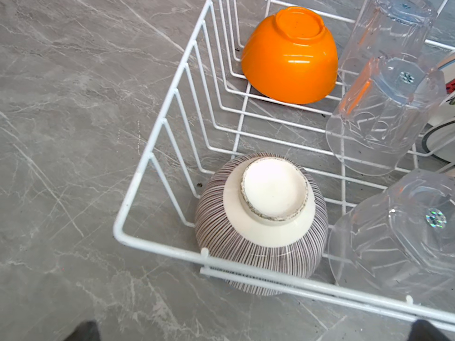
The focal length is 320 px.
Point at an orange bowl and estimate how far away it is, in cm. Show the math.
Pixel: (288, 60)
Edges: (249, 80), (332, 38)
Span in pixels = √((332 − 249)² + (80 − 38)²) = 93 px
Actual span ≈ 10.0 cm
Distance = focal length × actual span / span in pixels = 320 × 10.0 / 93 = 34.4 cm
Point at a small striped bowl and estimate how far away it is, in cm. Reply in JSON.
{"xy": [260, 224], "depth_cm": 21.7}
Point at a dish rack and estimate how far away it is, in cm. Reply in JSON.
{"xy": [216, 122], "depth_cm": 35.2}
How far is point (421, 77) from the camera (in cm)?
27.0
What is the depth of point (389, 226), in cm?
19.5
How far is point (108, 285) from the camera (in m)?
0.25
